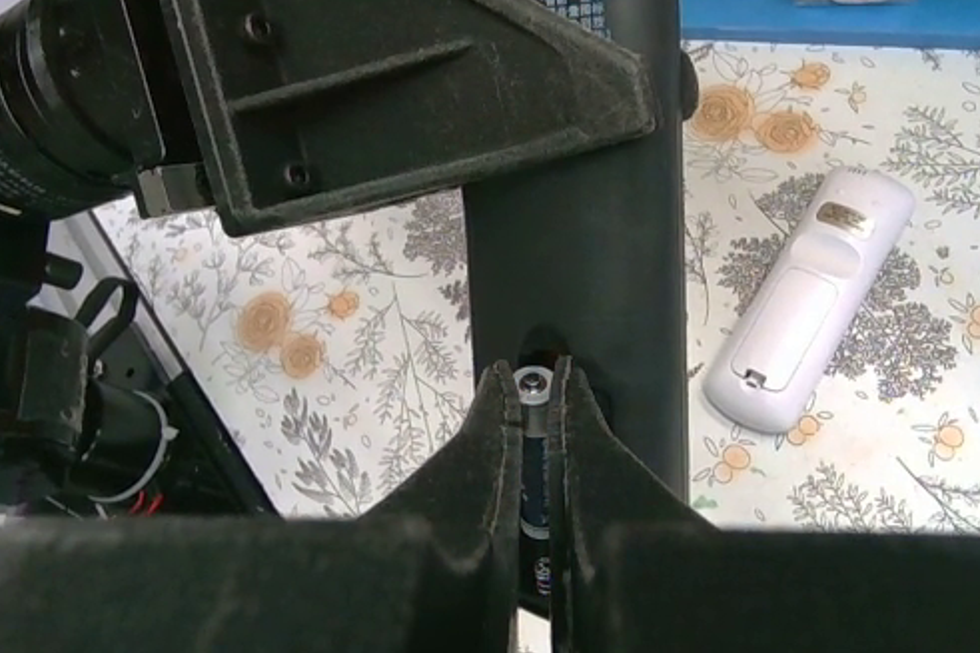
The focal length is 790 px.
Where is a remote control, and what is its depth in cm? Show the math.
Location: (771, 366)
Endpoints: (738, 421), (877, 172)
Apparent span = sqrt((877 - 738)^2 + (421 - 172)^2) = 285 px
Actual span ≈ 14.2 cm
Depth = focal length * actual span / apparent span = 790 * 14.2 / 285 = 39.4 cm
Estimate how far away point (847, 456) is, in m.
0.356
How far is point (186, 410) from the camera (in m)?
0.475
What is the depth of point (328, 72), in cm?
15.5
